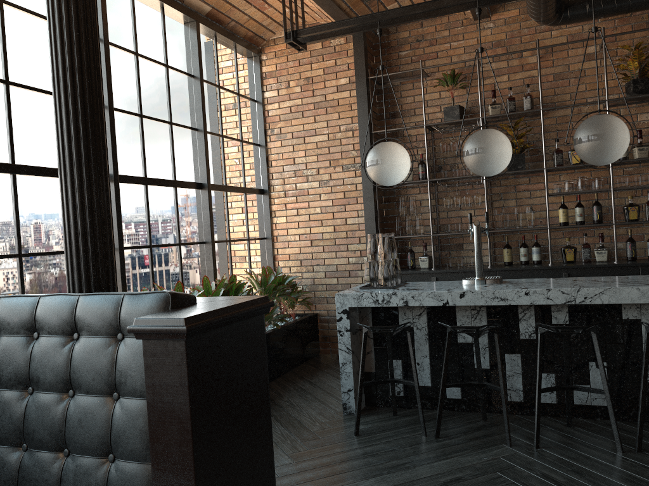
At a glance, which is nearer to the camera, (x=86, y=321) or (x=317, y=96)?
(x=86, y=321)

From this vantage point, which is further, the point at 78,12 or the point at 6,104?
the point at 6,104

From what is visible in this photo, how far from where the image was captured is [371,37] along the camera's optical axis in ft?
20.5

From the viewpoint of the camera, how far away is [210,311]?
1542 millimetres

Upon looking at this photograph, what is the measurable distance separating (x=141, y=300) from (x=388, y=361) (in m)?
2.82

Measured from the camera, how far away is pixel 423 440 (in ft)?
11.6

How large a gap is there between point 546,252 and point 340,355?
280 cm

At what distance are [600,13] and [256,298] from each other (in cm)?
464

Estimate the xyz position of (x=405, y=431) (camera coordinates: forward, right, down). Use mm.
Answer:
(3716, 534, 1251)

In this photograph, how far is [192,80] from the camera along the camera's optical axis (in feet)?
17.5

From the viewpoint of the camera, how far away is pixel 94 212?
234 cm

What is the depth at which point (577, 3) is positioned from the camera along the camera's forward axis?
4.92m

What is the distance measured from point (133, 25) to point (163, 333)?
153 inches

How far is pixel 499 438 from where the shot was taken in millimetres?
3498

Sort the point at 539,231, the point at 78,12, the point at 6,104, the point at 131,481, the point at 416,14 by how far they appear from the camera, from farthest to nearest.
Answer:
the point at 539,231 > the point at 416,14 > the point at 6,104 > the point at 78,12 > the point at 131,481

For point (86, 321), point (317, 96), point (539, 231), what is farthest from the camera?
point (317, 96)

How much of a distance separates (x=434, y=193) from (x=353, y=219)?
920 mm

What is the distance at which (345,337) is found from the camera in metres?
4.11

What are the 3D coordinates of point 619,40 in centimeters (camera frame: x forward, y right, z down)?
(543, 285, -196)

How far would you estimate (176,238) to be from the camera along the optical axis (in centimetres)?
496

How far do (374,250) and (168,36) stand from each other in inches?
106

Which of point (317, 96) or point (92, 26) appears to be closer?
point (92, 26)

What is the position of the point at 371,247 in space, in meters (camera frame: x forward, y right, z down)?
(4.33, 0.36, 0.03)
